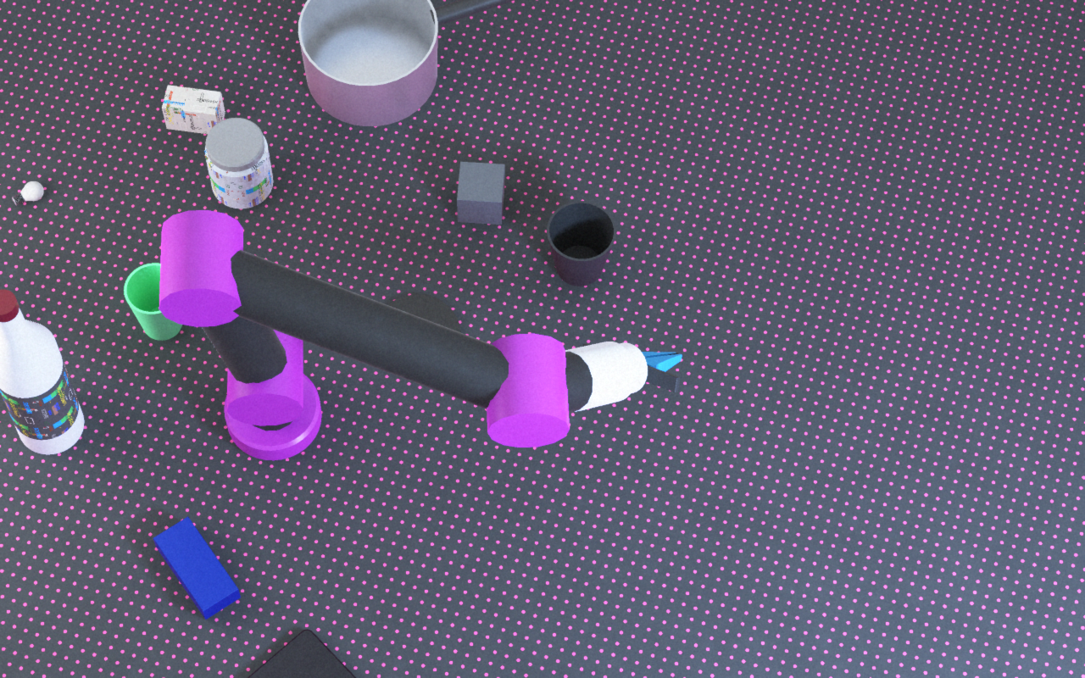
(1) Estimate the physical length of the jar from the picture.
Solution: About 0.11 m
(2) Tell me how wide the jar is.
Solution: About 0.07 m
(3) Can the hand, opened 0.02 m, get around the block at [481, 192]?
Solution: No
